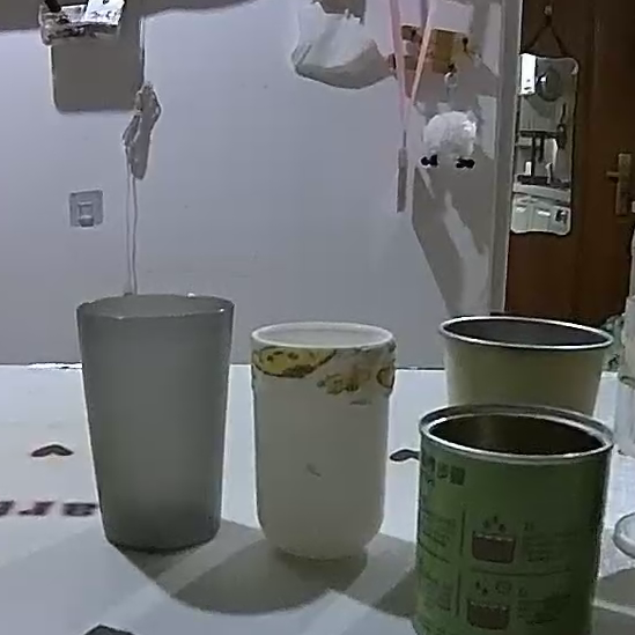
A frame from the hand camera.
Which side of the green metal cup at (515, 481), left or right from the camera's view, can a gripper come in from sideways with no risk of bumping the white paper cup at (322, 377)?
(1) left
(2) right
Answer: 2
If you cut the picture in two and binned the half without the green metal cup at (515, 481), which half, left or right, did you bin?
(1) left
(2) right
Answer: 1
